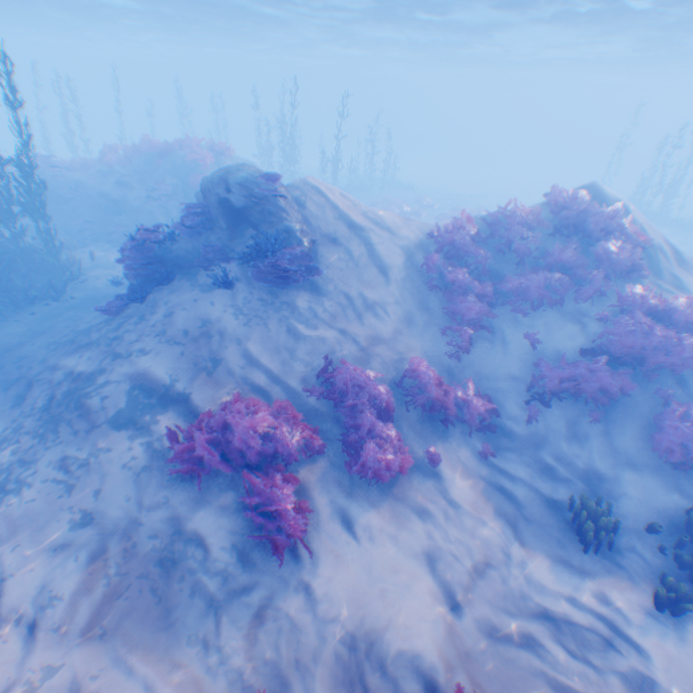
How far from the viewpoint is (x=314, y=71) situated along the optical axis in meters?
76.4

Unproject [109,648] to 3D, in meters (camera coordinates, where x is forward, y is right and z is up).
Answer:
(5.78, -3.20, -4.08)

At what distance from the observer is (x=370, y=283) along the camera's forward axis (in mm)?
11389

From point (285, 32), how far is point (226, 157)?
24.5 meters

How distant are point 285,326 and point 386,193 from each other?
3277cm

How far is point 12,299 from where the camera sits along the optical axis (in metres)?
13.9

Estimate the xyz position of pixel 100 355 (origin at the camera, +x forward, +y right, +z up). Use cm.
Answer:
(999, -577, -21)

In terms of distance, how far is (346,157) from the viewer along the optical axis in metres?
69.5

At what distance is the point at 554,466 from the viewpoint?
9798 millimetres

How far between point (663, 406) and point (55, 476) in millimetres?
12868

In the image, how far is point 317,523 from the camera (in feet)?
24.1

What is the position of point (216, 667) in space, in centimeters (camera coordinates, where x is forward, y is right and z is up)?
(568, -173, -426)

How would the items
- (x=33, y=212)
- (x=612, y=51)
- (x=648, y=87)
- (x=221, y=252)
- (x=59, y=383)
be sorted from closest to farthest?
(x=59, y=383)
(x=221, y=252)
(x=33, y=212)
(x=612, y=51)
(x=648, y=87)

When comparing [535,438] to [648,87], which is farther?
[648,87]

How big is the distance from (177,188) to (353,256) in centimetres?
1466

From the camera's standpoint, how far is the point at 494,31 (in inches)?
1320

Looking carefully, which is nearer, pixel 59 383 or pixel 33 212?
pixel 59 383

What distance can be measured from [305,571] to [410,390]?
4390 millimetres

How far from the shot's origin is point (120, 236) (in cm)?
1989

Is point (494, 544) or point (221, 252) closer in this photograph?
point (494, 544)

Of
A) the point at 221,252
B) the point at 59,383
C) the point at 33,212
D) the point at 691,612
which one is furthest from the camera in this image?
the point at 33,212

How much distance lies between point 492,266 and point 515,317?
75.4 inches

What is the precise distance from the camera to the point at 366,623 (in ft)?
21.0
